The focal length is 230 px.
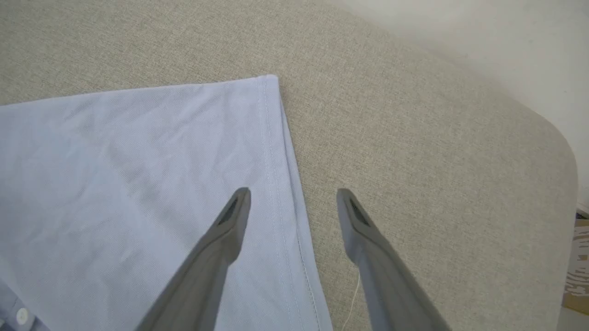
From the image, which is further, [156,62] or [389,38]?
[389,38]

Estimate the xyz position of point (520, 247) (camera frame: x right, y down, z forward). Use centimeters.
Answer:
(23.9, 8.7, 22.6)

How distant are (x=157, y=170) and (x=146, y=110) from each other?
0.177 ft

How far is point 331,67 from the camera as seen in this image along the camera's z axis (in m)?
0.232

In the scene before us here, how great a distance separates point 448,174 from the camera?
225 mm

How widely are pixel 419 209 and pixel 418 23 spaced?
0.313 m

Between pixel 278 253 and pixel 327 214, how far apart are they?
52 millimetres

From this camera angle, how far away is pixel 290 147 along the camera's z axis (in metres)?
0.204

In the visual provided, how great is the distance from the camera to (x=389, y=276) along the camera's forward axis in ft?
0.209

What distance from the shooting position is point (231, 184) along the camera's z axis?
191mm

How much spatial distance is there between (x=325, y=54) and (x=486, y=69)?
1.075 feet

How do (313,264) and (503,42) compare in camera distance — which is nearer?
(313,264)

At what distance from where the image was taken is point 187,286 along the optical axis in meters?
0.061

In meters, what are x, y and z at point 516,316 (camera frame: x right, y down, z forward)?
(0.227, 0.155, 0.214)

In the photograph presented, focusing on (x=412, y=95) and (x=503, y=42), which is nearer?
(x=412, y=95)

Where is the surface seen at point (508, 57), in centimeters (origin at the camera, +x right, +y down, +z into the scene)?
(33.5, -16.6, 33.5)

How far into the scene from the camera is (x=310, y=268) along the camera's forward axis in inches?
7.43

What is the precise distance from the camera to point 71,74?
191 mm

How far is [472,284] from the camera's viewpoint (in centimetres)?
20.9

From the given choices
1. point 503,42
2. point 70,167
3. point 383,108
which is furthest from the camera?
point 503,42

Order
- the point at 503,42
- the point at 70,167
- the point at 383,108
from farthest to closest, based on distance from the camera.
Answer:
the point at 503,42
the point at 383,108
the point at 70,167

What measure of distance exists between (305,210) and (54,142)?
0.216 meters

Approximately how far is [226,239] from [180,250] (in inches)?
4.91
